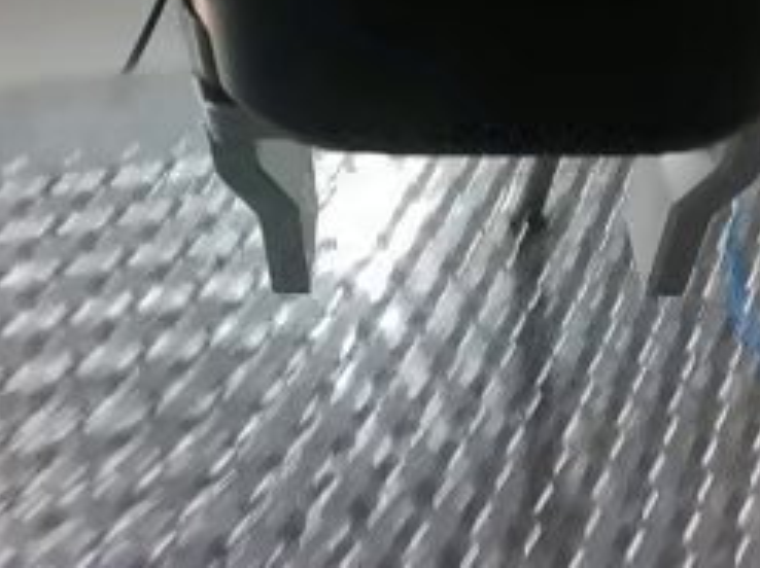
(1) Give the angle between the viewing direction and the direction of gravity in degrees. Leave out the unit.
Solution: 42
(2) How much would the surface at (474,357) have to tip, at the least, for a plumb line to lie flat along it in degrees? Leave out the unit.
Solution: 90
